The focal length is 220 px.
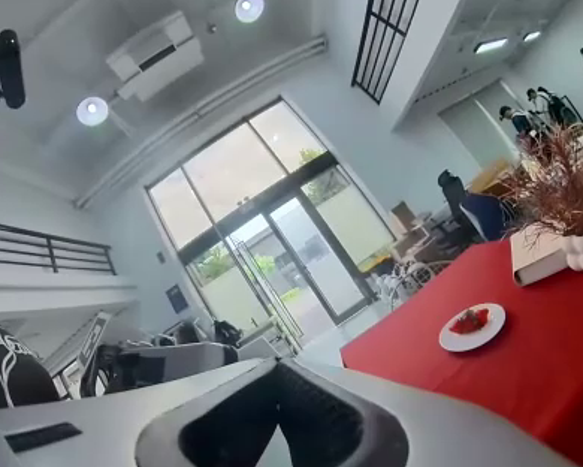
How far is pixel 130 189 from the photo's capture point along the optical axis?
3.953m

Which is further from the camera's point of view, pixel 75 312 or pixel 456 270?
pixel 75 312

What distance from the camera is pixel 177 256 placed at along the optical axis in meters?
3.786

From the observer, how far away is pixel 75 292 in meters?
2.347

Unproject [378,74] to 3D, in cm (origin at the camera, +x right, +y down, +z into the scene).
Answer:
(153.2, -278.7, 340.8)

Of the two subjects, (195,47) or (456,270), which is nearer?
(456,270)

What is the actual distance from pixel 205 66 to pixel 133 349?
5215 mm

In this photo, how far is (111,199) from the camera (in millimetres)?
3921

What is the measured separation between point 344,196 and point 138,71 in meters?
4.063

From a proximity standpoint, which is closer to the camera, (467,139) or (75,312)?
(75,312)

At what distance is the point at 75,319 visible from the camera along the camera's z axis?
2834 mm

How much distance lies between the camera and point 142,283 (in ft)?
11.537

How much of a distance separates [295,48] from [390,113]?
7.514 ft

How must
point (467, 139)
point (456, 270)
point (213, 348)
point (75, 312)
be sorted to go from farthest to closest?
point (467, 139), point (75, 312), point (456, 270), point (213, 348)

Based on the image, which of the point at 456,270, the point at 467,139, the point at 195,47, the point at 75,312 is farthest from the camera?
the point at 467,139

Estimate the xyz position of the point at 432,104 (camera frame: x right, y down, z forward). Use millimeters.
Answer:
(2909, -2693, 3947)

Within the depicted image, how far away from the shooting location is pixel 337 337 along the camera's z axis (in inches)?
125.66

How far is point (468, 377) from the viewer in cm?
28.1

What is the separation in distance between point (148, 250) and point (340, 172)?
12.422 feet

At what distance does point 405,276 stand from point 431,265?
360 mm

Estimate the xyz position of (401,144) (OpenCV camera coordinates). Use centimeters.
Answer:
(200.3, -163.8, 380.6)

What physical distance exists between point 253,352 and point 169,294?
69.81 inches

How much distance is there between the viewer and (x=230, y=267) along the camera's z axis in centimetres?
382.3
